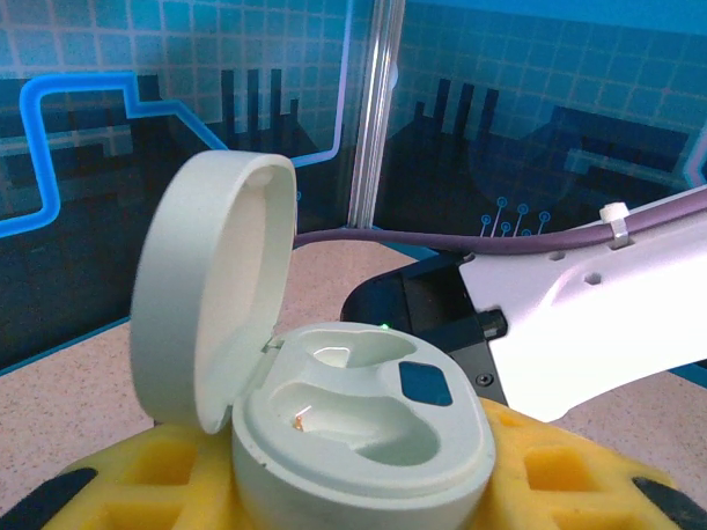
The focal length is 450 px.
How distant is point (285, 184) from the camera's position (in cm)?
8.3

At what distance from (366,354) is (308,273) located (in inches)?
25.30

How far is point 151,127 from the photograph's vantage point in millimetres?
535

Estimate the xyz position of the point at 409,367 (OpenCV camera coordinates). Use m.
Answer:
(0.010, 0.018, 0.080)

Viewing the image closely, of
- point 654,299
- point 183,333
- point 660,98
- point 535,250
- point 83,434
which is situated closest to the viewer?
point 183,333

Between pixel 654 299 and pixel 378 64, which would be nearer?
pixel 654 299

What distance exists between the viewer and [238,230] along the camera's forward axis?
0.079m

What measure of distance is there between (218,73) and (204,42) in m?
0.040

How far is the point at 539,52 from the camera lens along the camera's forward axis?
0.641 metres

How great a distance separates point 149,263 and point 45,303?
57.7 centimetres

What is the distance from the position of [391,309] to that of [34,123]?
0.446 meters

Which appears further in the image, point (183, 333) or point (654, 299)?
point (654, 299)

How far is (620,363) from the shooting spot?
16.1 centimetres

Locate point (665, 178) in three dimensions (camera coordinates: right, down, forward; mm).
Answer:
(419, -116, 595)

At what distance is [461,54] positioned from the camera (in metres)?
0.713

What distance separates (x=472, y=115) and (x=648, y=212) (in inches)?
24.39

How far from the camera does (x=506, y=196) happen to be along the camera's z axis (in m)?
0.743

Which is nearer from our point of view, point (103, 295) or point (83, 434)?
point (83, 434)

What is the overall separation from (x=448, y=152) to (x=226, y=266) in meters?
0.758

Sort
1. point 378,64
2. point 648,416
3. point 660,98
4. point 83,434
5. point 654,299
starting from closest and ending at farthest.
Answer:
point 654,299 < point 83,434 < point 648,416 < point 660,98 < point 378,64

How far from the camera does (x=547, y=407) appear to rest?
166 mm

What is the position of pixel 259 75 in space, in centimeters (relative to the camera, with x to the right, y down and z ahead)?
(-13.1, -26.5, 62.7)

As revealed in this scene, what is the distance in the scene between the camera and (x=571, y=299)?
0.153 m
